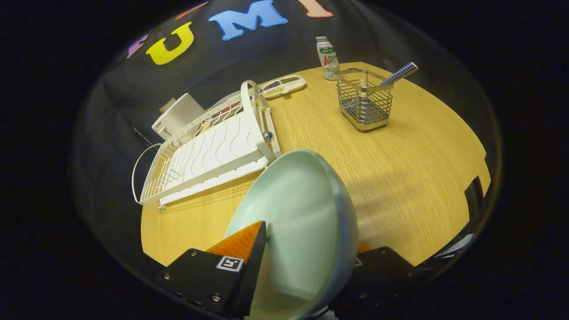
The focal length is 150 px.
the white dish rack near <209, 155> vs pixel <261, 61> nearer:
The white dish rack near <209, 155>.
distance from camera to pixel <257, 144>:
151 millimeters.
pixel <265, 150> distance to camera:
161 millimeters.
deeper of pixel <270, 111> and pixel <386, 110>:
Pixel <270, 111>.
the white dish rack near <209, 155> ↔ pixel <208, 109> distance:
470 millimeters.
estimated depth of pixel <208, 109>:
618 millimeters.
viewer distance to pixel <191, 201>:
259 millimeters.
